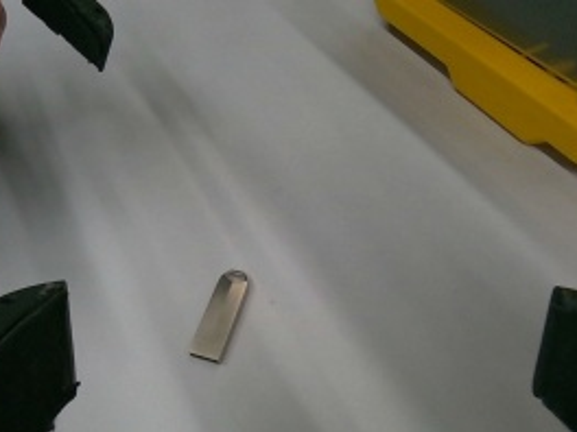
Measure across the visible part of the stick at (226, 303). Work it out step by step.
Real size ≈ 3.9 cm
Edges: (203, 357), (240, 271)
Size in pixels = sqrt((240 - 203)^2 + (357 - 271)^2) = 94 px
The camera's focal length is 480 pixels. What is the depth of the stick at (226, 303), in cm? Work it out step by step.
Depth = focal length * real size / size in pixels = 480 * 3.9 / 94 = 19.9 cm
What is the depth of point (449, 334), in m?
0.174
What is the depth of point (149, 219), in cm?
22.2
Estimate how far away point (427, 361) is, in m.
0.169
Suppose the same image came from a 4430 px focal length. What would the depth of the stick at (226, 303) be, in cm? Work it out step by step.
Depth = focal length * real size / size in pixels = 4430 * 3.9 / 94 = 183.8 cm
